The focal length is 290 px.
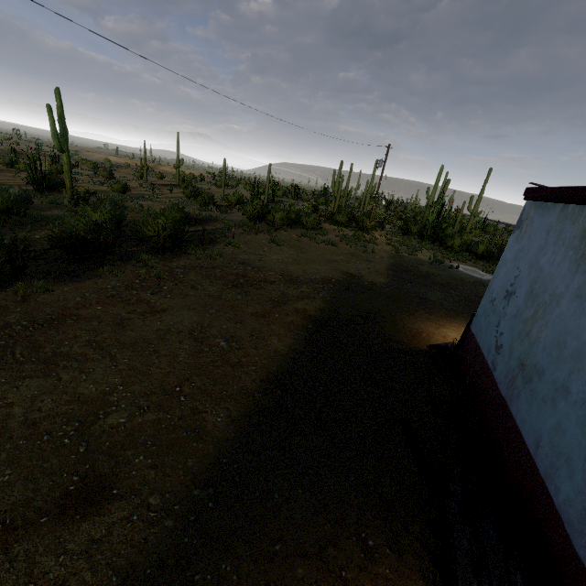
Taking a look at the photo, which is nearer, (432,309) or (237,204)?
(432,309)

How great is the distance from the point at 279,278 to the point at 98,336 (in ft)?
22.1

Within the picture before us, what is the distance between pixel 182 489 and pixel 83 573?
106 centimetres

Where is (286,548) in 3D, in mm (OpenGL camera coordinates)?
(-75, -2801, -3207)

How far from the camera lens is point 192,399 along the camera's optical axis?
4.98 metres

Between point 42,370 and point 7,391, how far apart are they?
58cm

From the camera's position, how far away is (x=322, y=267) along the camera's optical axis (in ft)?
46.6

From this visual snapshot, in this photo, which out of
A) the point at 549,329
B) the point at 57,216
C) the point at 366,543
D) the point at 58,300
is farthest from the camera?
the point at 57,216

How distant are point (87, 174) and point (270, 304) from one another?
5893 cm

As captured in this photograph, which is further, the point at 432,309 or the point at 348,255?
the point at 348,255

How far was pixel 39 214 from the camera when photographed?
53.1ft

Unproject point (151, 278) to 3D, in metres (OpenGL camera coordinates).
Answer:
(-4.78, 0.48, -9.89)

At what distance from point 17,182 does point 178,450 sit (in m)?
40.7

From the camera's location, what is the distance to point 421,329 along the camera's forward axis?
9055 mm

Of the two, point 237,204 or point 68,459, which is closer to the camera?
point 68,459

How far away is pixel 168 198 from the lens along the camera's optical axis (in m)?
34.5

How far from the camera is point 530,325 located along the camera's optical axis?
483cm

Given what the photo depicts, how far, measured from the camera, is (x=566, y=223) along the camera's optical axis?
4.66m

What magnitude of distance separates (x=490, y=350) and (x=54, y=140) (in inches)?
1159

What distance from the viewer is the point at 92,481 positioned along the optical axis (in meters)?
3.54

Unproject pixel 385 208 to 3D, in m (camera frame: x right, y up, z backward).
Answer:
(20.51, 18.88, -65.31)

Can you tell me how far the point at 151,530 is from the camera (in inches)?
123

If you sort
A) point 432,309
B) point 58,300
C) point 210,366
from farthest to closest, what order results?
point 432,309
point 58,300
point 210,366
